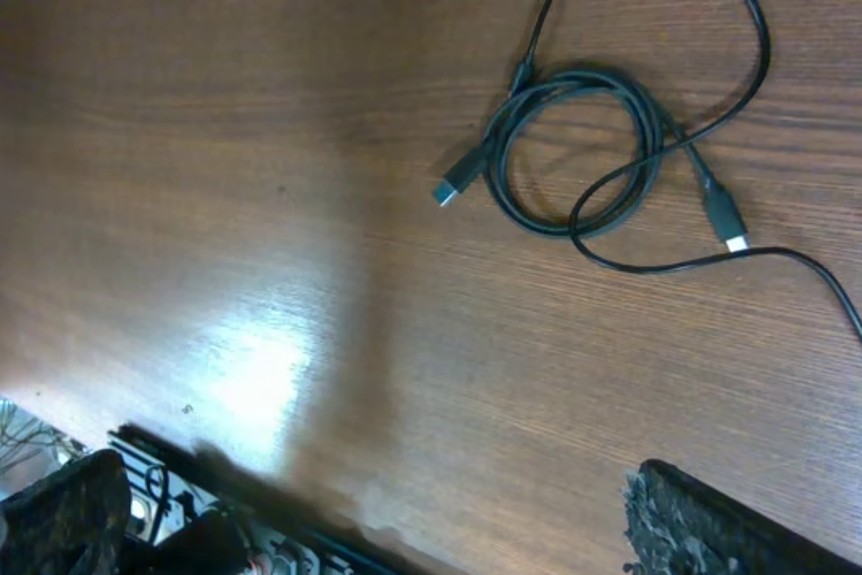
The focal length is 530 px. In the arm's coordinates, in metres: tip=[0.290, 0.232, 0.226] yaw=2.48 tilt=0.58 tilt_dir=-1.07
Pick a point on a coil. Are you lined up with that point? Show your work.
Coil: at (581, 154)
Where the gripper would land: (603, 278)
Offset right in the image ~ -0.017 m
Offset up in the image ~ 0.067 m
Image right, in the arm's axes = (cos(yaw), sin(yaw)) = (cos(2.48), sin(2.48)) = (-0.789, 0.614)
Image up, in the arm's axes = (-sin(yaw), cos(yaw)) = (-0.614, -0.789)
Move = offset right * image right + offset up * image up = -0.017 * (-0.789, 0.614) + 0.067 * (-0.614, -0.789) = (-0.028, -0.063) m
New position = tip + move = (0.290, 0.232) + (-0.028, -0.063) = (0.262, 0.169) m
Distance to move = sqrt((-0.028)**2 + (-0.063)**2) = 0.069 m
Lined up (within 0.02 m)? 0.069 >= 0.02, so no
